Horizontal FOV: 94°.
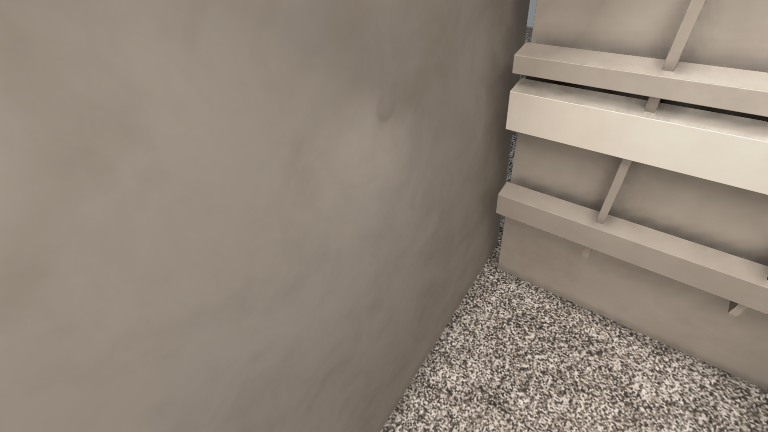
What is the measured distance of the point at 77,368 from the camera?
308 mm

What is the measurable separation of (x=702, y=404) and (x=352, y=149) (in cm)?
127.0

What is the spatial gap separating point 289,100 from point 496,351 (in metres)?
1.128

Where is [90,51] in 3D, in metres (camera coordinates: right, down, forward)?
(-0.195, -0.110, 0.240)

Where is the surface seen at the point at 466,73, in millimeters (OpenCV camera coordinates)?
(160, -276, 699)

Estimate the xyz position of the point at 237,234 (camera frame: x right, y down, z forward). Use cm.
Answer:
(-16.0, 2.0, 39.3)

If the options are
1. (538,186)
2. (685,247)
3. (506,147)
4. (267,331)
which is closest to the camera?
(267,331)

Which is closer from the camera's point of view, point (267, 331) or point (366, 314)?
point (267, 331)

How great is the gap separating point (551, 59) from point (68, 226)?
0.765m

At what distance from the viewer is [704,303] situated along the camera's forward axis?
963mm

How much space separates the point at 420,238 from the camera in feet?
2.669

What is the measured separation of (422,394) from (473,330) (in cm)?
28.2

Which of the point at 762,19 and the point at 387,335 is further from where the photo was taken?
the point at 387,335

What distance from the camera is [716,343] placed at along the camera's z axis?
1029mm

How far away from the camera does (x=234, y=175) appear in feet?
1.192

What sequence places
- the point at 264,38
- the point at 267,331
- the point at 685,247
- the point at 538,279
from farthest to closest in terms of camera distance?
1. the point at 538,279
2. the point at 685,247
3. the point at 267,331
4. the point at 264,38

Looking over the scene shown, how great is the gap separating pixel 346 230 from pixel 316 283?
3.64 inches

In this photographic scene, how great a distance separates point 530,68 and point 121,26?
69.5cm

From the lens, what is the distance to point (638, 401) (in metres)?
1.065

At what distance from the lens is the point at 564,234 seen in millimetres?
973

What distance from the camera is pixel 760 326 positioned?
0.909 meters

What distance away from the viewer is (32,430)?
11.68 inches

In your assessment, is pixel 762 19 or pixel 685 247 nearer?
pixel 762 19
